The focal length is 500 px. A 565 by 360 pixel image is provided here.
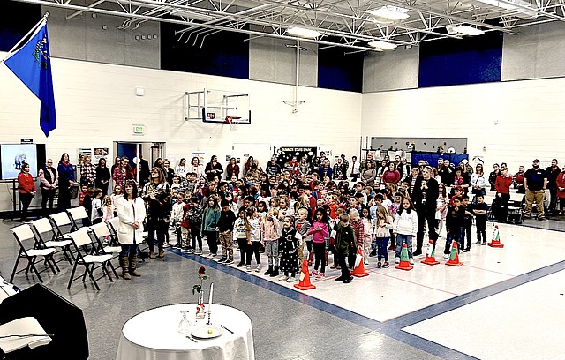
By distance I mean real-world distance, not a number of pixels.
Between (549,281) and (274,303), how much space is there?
4817 mm

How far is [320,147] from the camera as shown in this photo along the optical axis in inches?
819

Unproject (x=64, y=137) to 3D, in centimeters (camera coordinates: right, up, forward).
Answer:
(-629, 124, 1432)

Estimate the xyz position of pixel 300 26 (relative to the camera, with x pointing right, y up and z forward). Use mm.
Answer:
(541, 4583, 14850)

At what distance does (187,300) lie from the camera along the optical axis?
22.4 ft

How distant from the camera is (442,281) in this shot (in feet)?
26.7

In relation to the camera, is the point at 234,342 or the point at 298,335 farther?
the point at 298,335

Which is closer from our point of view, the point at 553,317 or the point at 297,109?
the point at 553,317

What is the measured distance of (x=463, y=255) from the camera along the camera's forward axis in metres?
10.1

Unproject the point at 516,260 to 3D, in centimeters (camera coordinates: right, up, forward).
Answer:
(455, -157, 968)

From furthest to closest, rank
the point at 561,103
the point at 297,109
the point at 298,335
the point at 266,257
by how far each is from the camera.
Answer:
the point at 297,109, the point at 561,103, the point at 266,257, the point at 298,335

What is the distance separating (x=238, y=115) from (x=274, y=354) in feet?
45.0

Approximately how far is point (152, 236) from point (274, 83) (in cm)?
1131

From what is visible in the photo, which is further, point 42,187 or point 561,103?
point 561,103

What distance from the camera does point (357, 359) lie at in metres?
5.17

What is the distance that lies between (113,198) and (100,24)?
26.7 ft

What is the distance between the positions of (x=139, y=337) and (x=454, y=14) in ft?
47.9

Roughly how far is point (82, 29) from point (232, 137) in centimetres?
613

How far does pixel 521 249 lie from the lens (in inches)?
422

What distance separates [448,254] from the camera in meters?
9.90

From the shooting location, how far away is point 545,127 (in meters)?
16.1

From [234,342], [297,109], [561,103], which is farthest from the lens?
[297,109]

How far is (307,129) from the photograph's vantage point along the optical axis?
2034cm
